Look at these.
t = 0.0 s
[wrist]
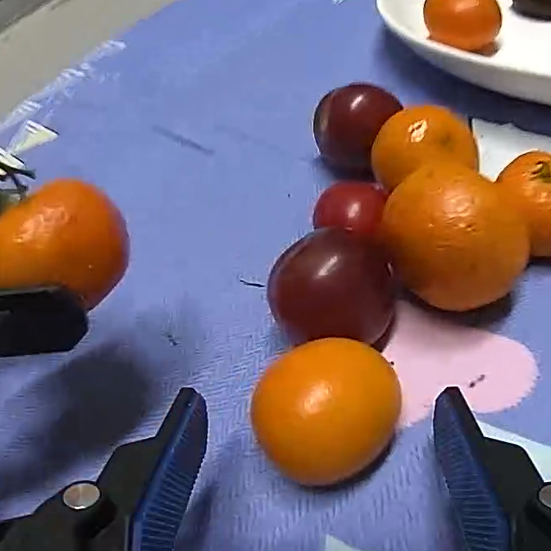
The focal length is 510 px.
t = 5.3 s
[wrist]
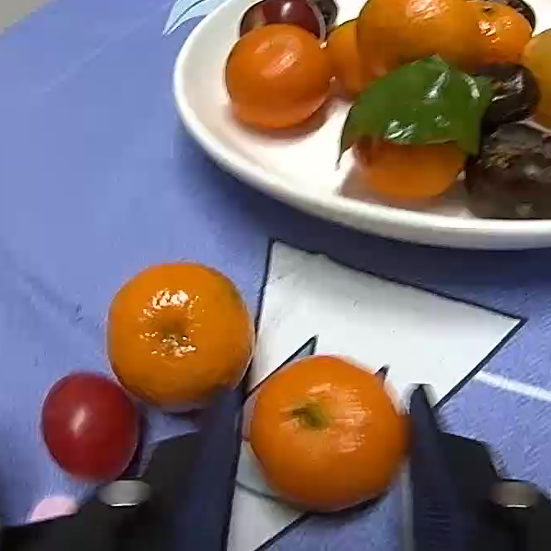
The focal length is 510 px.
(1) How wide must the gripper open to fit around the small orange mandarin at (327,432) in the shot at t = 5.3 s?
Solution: 3.5 centimeters
